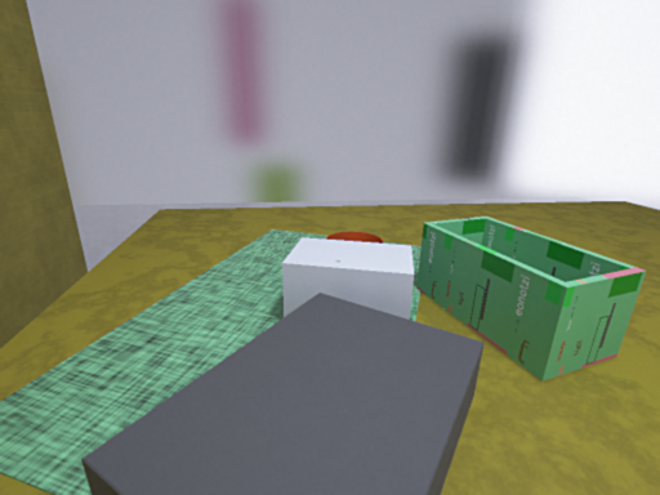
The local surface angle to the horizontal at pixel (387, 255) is 0 degrees.
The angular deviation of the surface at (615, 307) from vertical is 0 degrees.
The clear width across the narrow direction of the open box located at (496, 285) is 8.0 cm.
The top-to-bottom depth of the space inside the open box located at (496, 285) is 7.9 cm.
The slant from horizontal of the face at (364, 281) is 90 degrees.
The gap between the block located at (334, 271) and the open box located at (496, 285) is 3.3 cm.
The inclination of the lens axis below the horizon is 20 degrees.
